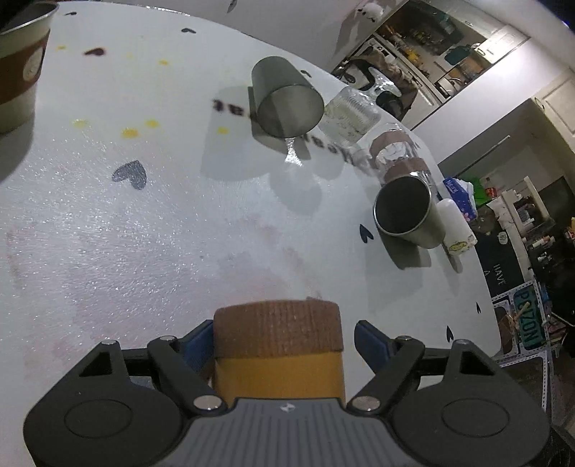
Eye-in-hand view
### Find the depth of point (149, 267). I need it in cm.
Point (149, 267) sits about 15.2 cm away.

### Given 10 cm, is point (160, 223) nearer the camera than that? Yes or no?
No

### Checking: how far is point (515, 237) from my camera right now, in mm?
Looks like 1163 mm.

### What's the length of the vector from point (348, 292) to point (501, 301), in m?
1.466 m or so.

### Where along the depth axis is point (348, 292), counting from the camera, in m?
About 0.242 m from the camera.

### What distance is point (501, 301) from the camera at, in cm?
It's 114.1 cm away.

